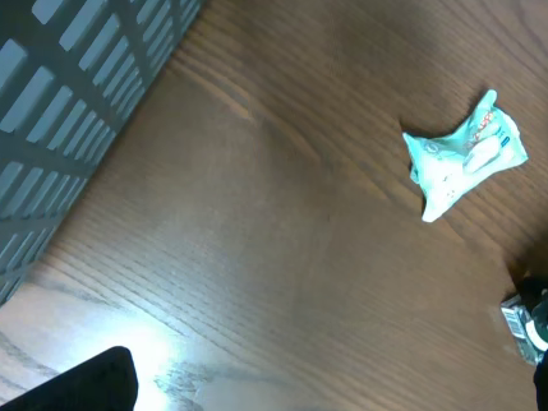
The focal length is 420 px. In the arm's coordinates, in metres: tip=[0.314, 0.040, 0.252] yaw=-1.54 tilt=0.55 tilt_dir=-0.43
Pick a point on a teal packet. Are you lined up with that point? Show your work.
Teal packet: at (455, 160)
Spot straight below the gripper: (248, 274)
Error right in the image ≈ 0.166 m
Error up in the image ≈ 0.099 m
Image right, in the arm's axes = (cos(yaw), sin(yaw)) = (cos(-1.54), sin(-1.54)) = (0.031, -1.000)
Image up, in the arm's axes = (-sin(yaw), cos(yaw)) = (1.000, 0.031)
Move = error right × image right + error up × image up = 0.166 × (0.031, -1.000) + 0.099 × (1.000, 0.031) = (0.104, -0.163) m
Goal = tip + move = (0.314, 0.040) + (0.104, -0.163) = (0.418, -0.123) m
Length of the move = √(0.104² + (-0.163)²) = 0.193 m
Lined up (within 0.02 m)? 0.193 ≥ 0.02, so no
